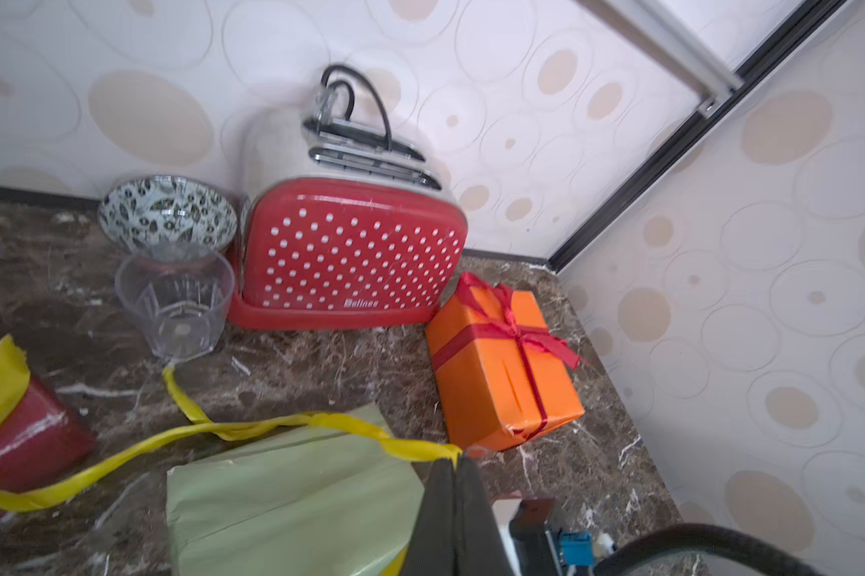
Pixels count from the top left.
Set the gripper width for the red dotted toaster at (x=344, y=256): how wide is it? 9.4 inches
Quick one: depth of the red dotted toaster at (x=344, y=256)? 14.2 inches
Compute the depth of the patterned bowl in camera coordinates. 15.4 inches
